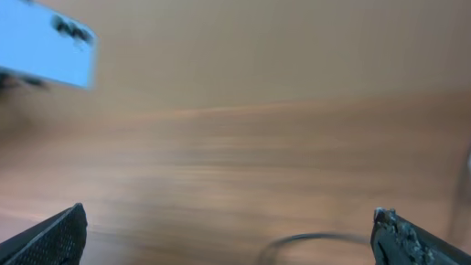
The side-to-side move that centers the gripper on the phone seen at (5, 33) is 0.19 m to the left.
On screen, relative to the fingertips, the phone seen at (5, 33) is higher.
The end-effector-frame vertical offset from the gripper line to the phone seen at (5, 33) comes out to 0.03 m up.
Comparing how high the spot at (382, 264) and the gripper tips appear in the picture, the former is lower.
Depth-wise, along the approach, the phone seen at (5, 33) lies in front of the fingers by 0.18 m.
